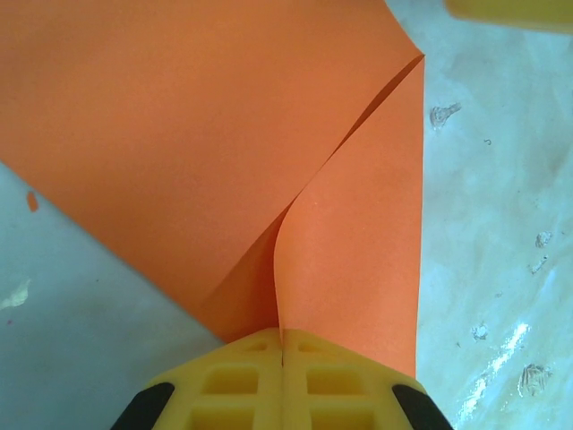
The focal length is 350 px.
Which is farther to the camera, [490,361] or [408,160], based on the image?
[490,361]

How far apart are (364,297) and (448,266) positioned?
37 mm

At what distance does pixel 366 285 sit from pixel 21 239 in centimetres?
8.5

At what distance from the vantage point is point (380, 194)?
10.3 cm

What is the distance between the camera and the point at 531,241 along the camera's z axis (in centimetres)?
13.6

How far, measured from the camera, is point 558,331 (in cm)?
14.8

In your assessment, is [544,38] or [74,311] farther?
[544,38]

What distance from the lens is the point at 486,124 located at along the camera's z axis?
0.396 feet

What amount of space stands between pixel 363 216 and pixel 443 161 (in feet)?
0.12

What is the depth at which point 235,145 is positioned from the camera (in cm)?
8.5

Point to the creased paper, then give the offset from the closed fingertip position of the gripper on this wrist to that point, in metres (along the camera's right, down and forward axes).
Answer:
(179,134), offset (-0.024, -0.053, -0.015)

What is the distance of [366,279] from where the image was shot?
0.337 feet

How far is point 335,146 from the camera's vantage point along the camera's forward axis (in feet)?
0.32

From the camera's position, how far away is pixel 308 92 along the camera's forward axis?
0.301ft

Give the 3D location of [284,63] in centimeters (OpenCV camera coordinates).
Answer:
(0.1, -3.9, 8.8)

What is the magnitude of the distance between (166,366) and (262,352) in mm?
25

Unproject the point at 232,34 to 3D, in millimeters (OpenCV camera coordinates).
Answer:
(-11, -43, 82)
